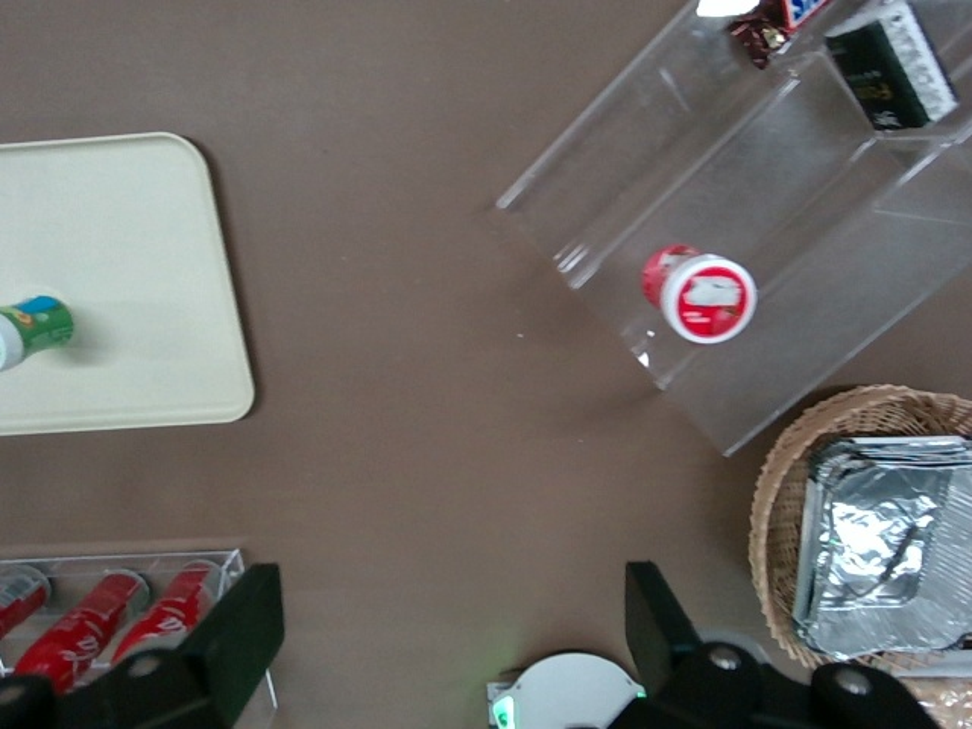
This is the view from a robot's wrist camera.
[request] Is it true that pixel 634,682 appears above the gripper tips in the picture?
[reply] no
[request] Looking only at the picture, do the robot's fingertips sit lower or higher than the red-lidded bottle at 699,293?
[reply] lower
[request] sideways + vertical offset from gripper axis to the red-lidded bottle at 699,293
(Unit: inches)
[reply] 5.3 right, 2.8 up
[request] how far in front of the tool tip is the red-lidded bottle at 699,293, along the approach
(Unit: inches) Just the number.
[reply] 8.4
